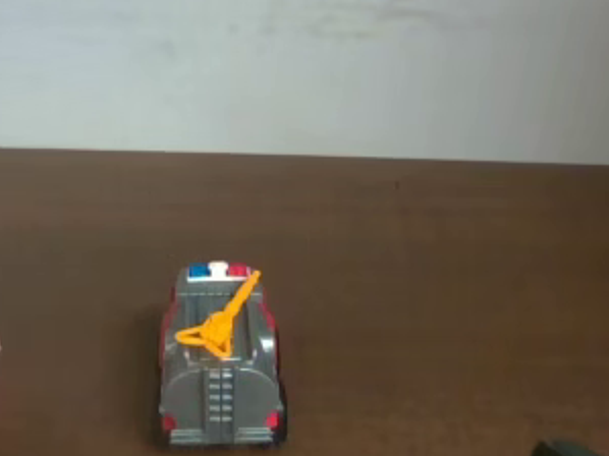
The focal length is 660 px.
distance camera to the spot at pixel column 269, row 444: 31.4cm
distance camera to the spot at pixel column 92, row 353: 36.1cm
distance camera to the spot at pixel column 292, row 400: 34.3cm
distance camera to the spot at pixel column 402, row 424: 33.7cm
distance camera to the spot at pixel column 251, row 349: 28.4cm
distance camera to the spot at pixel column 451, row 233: 51.4cm
